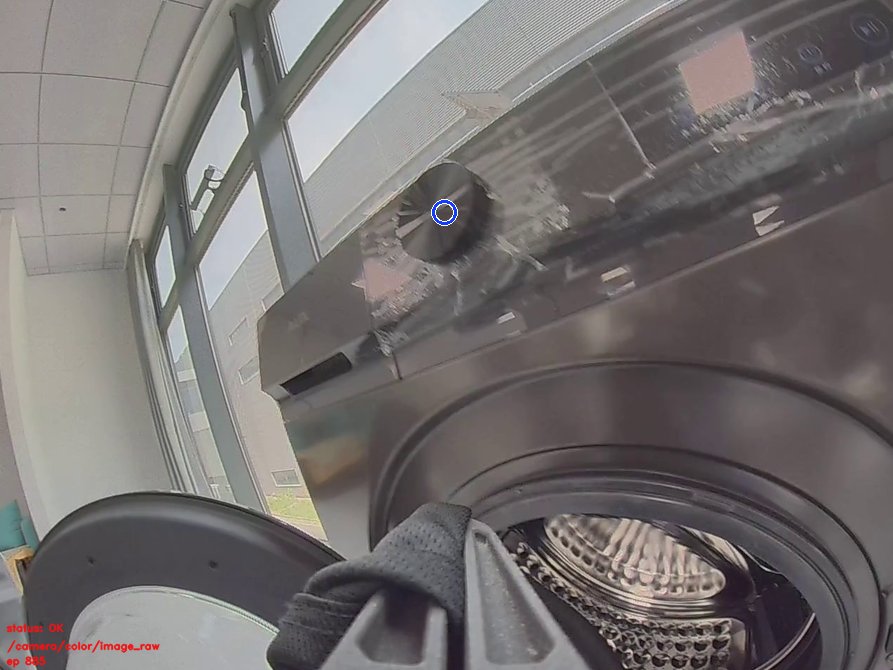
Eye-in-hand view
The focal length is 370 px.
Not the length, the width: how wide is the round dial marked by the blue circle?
0.061 metres

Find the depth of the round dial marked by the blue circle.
0.197 metres

